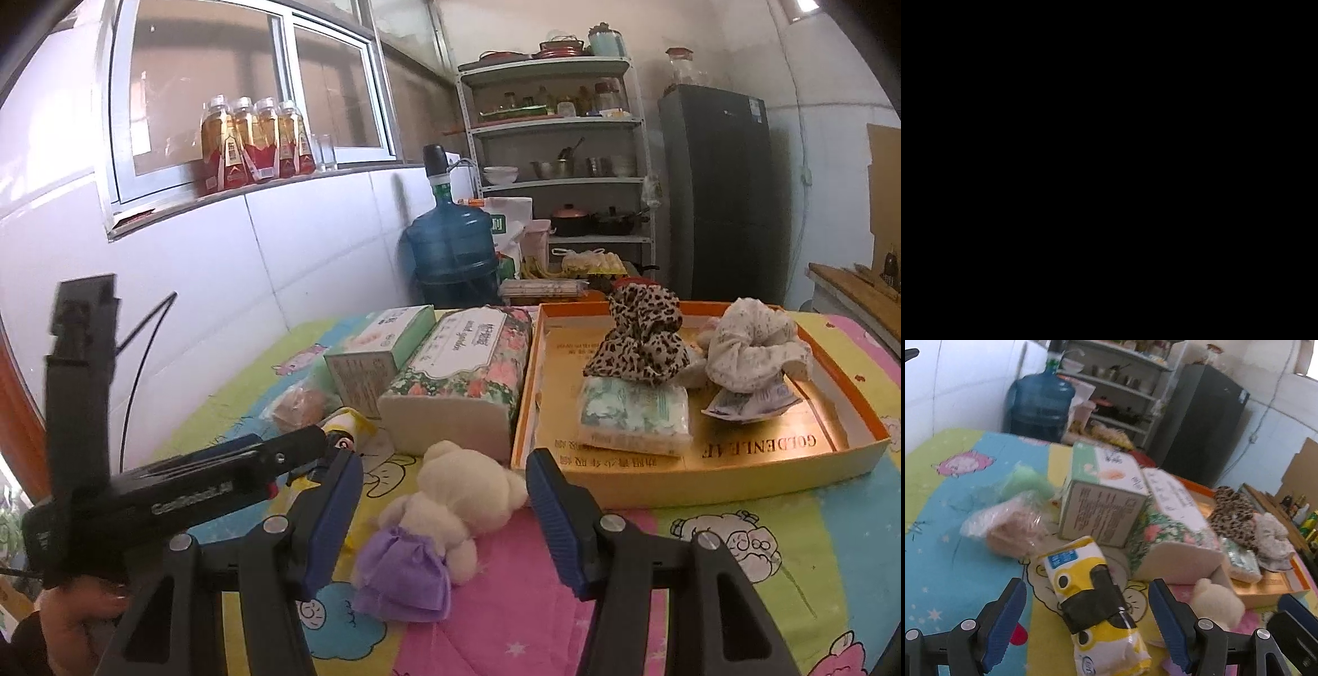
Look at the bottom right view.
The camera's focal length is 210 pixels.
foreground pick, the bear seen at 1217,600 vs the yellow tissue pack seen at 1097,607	The yellow tissue pack.
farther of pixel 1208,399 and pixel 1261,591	Pixel 1208,399.
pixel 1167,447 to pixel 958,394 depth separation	157.8 cm.
